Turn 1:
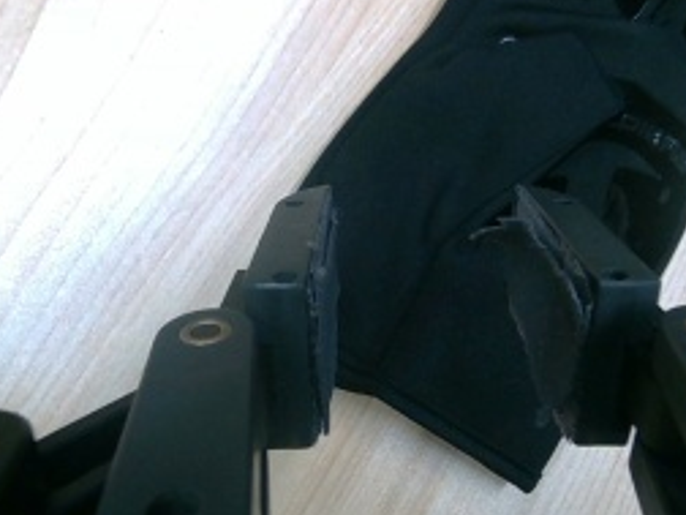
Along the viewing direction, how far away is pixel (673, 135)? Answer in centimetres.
16.9 centimetres
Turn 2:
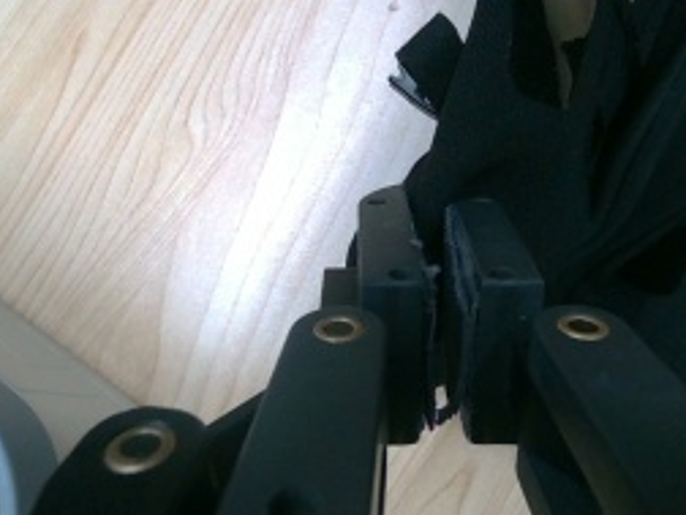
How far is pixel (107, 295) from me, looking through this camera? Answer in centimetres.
23.4 centimetres
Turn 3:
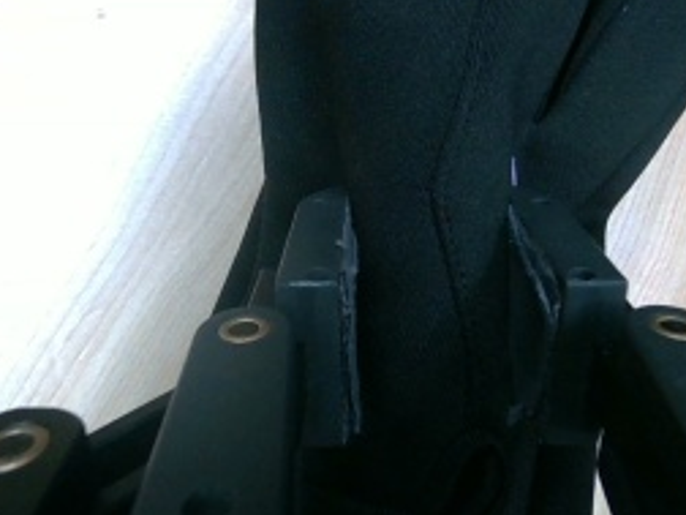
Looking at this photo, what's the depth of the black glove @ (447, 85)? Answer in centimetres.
9.2 centimetres
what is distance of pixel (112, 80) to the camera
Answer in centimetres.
19.1 centimetres
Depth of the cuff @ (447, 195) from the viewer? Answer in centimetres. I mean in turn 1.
16.2 centimetres
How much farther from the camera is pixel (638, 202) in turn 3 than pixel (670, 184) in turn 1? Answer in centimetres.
3.8 centimetres
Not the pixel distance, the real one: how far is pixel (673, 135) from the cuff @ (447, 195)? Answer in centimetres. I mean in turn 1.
7.3 centimetres
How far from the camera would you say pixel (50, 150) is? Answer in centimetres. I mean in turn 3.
18.4 centimetres
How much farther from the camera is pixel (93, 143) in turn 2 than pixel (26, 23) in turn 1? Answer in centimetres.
7.4 centimetres
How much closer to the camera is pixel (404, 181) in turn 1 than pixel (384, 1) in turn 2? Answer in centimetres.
7.0 centimetres
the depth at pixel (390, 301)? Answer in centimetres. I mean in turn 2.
8.6 centimetres
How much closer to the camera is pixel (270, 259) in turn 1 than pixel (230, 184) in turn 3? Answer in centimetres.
10.2 centimetres
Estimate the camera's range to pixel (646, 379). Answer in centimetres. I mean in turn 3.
6.4 centimetres
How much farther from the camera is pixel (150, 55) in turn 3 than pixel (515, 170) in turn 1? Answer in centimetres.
3.0 centimetres
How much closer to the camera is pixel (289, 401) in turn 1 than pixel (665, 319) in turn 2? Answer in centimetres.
8.2 centimetres
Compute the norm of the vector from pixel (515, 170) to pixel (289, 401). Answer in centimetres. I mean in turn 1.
10.8 centimetres
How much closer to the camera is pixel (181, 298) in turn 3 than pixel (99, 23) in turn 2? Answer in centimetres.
8.8 centimetres
